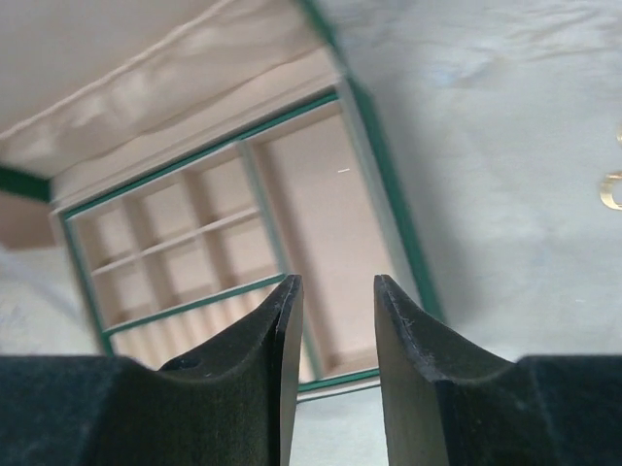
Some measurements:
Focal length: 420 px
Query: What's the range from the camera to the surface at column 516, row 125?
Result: 24.9 centimeters
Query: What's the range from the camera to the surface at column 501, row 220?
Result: 25.5 centimeters
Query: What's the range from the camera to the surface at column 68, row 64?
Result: 21.2 centimeters
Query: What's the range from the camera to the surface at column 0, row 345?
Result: 42.5 centimeters
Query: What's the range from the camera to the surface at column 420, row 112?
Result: 26.9 centimeters
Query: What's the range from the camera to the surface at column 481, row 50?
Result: 25.4 centimeters
